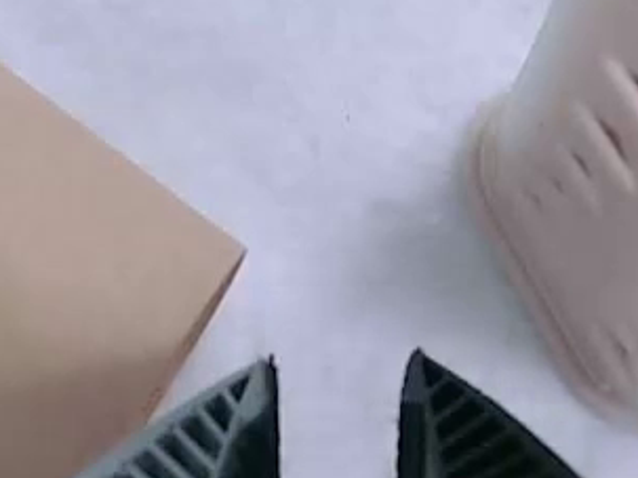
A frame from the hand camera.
[request] how far past the spot at pixel 523,127 is the spot at pixel 327,335, depth-wise
Report lengths in mm. Return JSON.
[reply] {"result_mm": 38}
[request] Is the spot at pixel 186,196 located more distant from the camera compared to the spot at pixel 3,270? Return JSON.
[reply] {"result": true}
[request] Is the separation between the spot at pixel 441,142 and the camera under 350 millimeters? Return JSON.
[reply] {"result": true}
[request] Calculate the distance from the spot at pixel 186,196 to the spot at pixel 3,270. Report lengths in mm. Return JSON.
[reply] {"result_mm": 57}
[request] Say the depth of the spot at pixel 241,198. Report lengths in mm. Return JSON.
[reply] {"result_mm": 179}
